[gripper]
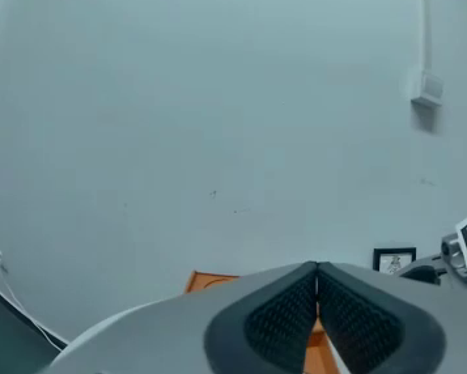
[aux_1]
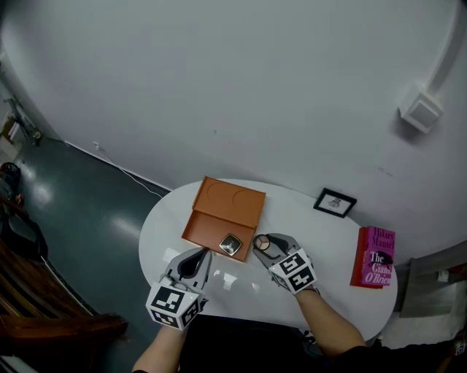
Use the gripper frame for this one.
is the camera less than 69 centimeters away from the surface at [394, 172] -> yes
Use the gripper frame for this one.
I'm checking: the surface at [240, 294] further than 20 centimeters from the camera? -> no
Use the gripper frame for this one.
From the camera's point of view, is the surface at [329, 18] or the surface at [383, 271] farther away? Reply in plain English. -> The surface at [383, 271].
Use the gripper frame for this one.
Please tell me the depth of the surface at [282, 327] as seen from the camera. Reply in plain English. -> I'd say 7.4 centimeters.
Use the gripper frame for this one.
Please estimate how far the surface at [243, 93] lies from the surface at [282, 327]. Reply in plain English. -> Straight line: 46.2 centimeters.
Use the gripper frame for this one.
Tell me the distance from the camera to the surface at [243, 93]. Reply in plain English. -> It's roughly 44.3 centimeters from the lens.
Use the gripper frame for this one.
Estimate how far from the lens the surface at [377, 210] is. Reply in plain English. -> About 42.8 centimeters.
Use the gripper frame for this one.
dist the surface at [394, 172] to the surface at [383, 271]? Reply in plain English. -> My estimate is 29.0 centimeters.
